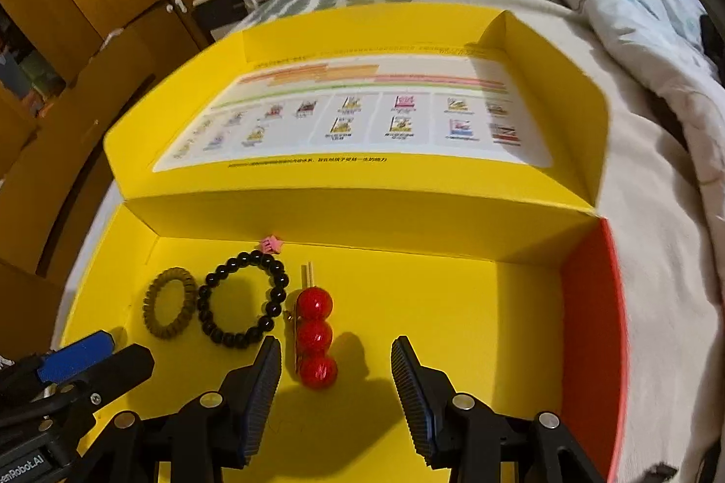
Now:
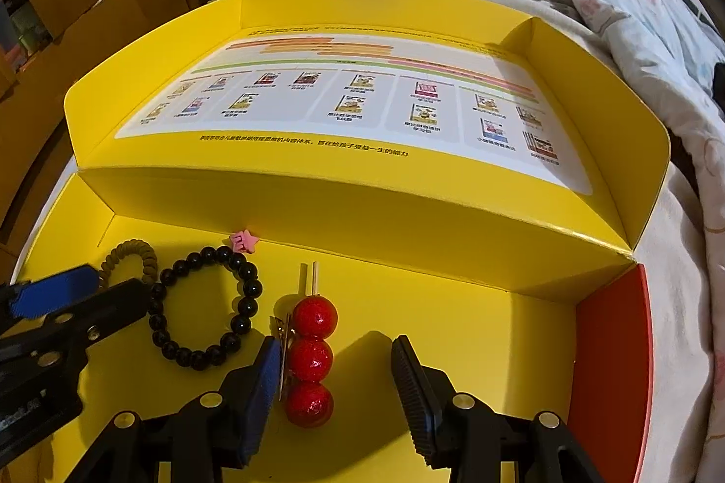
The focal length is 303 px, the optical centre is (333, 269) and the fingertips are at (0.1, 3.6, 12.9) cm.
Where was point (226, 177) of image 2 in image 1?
[250, 195]
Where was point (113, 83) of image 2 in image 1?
[144, 125]
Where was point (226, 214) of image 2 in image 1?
[254, 223]
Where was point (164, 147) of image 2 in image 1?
[197, 176]
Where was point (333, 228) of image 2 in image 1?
[338, 225]
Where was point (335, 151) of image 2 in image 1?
[331, 165]
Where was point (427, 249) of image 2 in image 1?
[413, 232]
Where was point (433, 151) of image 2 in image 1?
[408, 154]
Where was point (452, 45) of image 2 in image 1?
[433, 52]
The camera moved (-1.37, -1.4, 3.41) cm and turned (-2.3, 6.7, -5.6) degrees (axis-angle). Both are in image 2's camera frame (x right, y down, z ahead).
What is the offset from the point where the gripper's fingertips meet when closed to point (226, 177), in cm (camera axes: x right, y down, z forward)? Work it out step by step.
Same point in image 1: (250, 195)
Lens distortion: small
With the camera's turn undone = (250, 195) rotated by (2.3, -6.7, 5.6) degrees = (218, 169)
Shift in x = 218 - 226 = -8 px, too small to triangulate
Estimated depth ≈ 12.1 cm
Right of the camera ≈ -4.6 cm
Down from the camera ≈ -4.0 cm
Offset = (right, down, depth) - fingertips = (-4.6, -4.0, 12.1) - (0.1, 3.6, 12.9) = (-4.7, -7.6, -0.8) cm
Between the fingers? no
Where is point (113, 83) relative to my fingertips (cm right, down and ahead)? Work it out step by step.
Same point in image 1: (144, 125)
Lens distortion: too large to triangulate
Estimated depth ≈ 14.2 cm
Right of the camera ≈ -15.7 cm
Down from the camera ≈ -13.3 cm
Offset = (right, down, depth) - fingertips = (-15.7, -13.3, 14.2) - (0.1, 3.6, 12.9) = (-15.8, -16.9, 1.3) cm
Between the fingers? no
